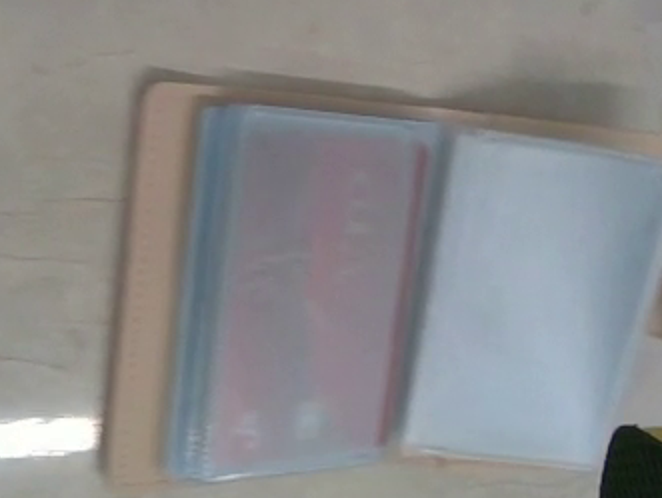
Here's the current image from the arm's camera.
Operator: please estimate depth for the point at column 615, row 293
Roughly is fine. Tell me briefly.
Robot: Somewhere near 0.24 m.
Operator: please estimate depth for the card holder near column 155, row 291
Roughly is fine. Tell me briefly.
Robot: Somewhere near 0.19 m.
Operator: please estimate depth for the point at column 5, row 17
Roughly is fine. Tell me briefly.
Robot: Somewhere near 0.16 m.
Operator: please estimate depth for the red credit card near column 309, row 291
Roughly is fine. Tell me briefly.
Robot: Somewhere near 0.20 m.
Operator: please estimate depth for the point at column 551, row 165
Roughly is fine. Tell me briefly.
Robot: Somewhere near 0.23 m.
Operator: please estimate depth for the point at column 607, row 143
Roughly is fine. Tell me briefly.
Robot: Somewhere near 0.26 m.
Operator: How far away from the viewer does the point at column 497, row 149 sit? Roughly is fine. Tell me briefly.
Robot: 0.22 m from the camera.
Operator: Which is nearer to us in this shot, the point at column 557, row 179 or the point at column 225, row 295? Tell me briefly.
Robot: Looks like the point at column 225, row 295.
